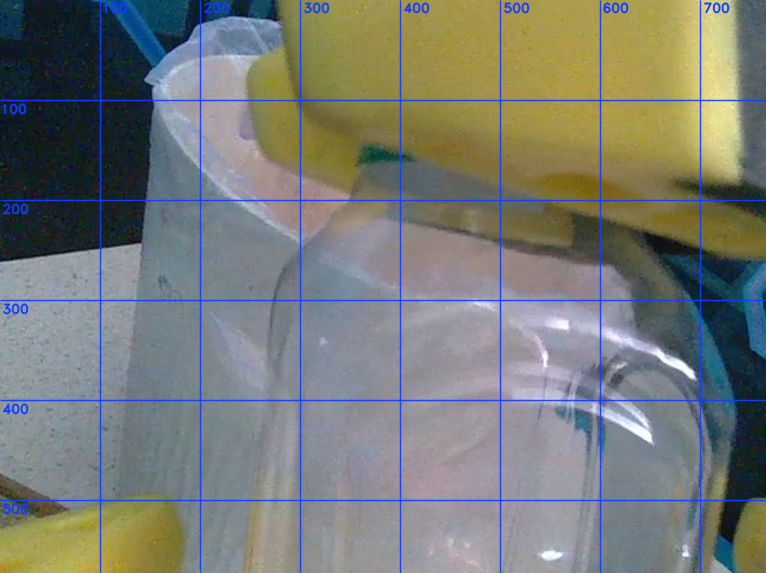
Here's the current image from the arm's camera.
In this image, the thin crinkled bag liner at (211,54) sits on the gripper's left.
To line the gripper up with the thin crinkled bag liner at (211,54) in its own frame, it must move 6cm up.
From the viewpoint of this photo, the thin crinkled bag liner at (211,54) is 31cm away.
